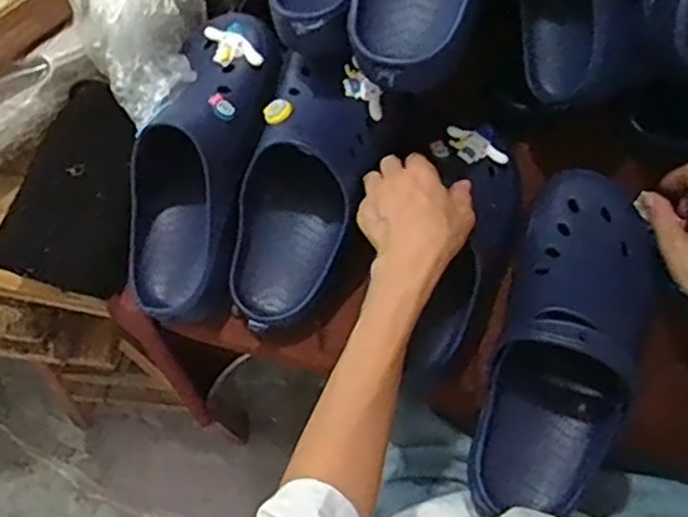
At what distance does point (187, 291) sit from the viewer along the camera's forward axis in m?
0.625

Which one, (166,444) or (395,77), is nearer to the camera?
(395,77)

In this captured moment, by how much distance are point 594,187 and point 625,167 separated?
103mm

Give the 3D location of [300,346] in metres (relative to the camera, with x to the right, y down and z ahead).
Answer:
(-0.039, 0.079, 0.637)

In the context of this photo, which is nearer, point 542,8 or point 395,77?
point 395,77

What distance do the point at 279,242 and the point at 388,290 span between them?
0.169 m

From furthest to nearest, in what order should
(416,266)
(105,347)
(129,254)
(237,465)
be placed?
(237,465)
(105,347)
(129,254)
(416,266)

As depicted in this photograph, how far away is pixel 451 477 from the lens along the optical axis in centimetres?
67.2

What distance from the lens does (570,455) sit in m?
0.578

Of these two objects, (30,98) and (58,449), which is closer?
(30,98)

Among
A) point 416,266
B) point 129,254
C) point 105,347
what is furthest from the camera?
point 105,347

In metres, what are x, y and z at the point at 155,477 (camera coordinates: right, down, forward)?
(-0.334, 0.387, 1.253)

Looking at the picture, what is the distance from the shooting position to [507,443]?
0.576 meters

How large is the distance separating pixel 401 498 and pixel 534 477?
13.4cm

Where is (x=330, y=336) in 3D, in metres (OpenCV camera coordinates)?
(-0.012, 0.070, 0.638)

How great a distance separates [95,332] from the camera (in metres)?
0.779

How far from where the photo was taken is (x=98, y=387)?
1084mm

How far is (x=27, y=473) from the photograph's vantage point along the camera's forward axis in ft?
4.200

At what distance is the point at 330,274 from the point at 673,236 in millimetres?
283

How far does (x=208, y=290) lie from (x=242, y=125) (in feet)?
0.489

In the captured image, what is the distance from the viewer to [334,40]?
0.597 meters

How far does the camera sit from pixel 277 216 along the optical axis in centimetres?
64.9

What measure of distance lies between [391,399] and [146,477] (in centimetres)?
90.4
